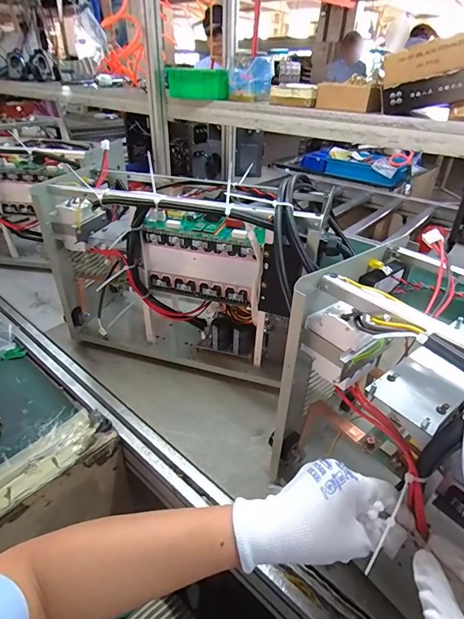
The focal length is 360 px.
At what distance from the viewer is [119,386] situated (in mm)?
641

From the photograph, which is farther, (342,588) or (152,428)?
(152,428)

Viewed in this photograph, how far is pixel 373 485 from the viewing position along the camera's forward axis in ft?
1.004

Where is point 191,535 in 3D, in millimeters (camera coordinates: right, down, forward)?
(-33, 188, 298)

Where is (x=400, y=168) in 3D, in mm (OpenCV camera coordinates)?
(843, -710, 1803)

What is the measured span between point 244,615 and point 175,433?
0.435m

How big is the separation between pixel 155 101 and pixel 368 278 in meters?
1.085

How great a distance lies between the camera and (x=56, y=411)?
56.9cm

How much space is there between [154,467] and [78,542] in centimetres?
21.6

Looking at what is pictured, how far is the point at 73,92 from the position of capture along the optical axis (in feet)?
5.310

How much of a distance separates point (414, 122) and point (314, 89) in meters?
0.277

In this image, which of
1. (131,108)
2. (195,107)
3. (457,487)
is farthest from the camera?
(131,108)

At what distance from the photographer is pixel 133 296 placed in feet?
2.812

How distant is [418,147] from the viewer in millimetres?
740

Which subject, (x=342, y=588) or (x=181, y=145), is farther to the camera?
(x=181, y=145)

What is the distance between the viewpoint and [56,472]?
19.09 inches

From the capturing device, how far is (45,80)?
6.640ft

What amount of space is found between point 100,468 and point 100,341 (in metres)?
0.268

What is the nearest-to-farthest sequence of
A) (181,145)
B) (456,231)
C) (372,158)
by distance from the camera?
(456,231) < (181,145) < (372,158)

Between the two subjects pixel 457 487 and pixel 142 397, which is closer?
pixel 457 487

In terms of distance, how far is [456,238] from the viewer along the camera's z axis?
1273 millimetres

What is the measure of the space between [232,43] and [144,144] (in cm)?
79.6

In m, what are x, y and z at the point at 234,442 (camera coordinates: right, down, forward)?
(0.004, 0.203, 0.547)
